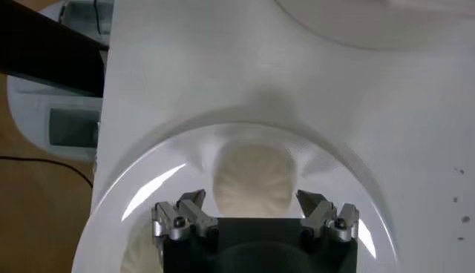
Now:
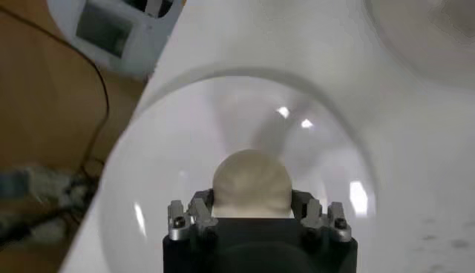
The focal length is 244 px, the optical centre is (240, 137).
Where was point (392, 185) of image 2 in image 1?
[395, 174]
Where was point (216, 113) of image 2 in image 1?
[172, 178]
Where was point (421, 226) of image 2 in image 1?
[452, 207]
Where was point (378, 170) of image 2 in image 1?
[373, 164]
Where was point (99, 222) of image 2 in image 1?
out of view
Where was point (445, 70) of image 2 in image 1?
[390, 34]
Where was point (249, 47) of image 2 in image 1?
[182, 96]
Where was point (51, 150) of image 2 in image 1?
[65, 261]
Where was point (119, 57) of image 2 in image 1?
[96, 146]
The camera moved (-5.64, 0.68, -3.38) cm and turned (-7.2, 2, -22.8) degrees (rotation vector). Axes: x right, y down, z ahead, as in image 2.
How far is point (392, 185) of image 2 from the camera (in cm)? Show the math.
Same point in image 1: (395, 174)
Lens distortion: small
Corrected for the turn = (395, 174) rotated by (7.2, -2, 22.8) degrees = (361, 196)
Parallax in x = 361 − 392 = -31 px
Pixels from centre = 361 − 240 = 121 px
Depth = (focal length × move right − pixels from centre × move ahead) / parallax = (244 × (-5.64) − 121 × (-3.38)) / (-31) = (-1376.16 − (-408.98)) / (-31) = -967.18 / (-31) = 31.2 cm
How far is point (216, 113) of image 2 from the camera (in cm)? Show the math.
Same point in image 1: (172, 178)
Lens distortion: small
Corrected for the turn = (172, 178) rotated by (7.2, -2, 22.8) degrees = (159, 117)
Parallax in x = 159 − 216 = -57 px
Pixels from centre = 159 − 240 = -81 px
Depth = (focal length × move right − pixels from centre × move ahead) / parallax = (244 × (-5.64) − (-81) × (-3.38)) / (-57) = (-1376.16 − 273.78) / (-57) = -1649.94 / (-57) = 28.9 cm
